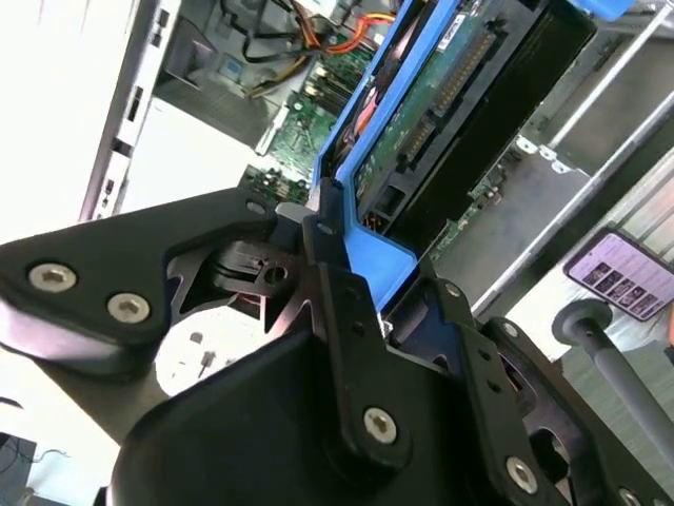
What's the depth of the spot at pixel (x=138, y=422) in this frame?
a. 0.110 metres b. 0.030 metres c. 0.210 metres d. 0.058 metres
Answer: d
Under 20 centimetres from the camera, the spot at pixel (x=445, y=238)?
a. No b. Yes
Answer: a
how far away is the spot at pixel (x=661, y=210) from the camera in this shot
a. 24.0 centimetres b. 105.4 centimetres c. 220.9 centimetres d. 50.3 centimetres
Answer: d
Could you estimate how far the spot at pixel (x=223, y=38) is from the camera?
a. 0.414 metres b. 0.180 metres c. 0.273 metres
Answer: a
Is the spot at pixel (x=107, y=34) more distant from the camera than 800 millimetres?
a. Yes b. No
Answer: b
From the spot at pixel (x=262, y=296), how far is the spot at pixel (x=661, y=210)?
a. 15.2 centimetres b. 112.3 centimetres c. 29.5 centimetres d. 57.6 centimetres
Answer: d
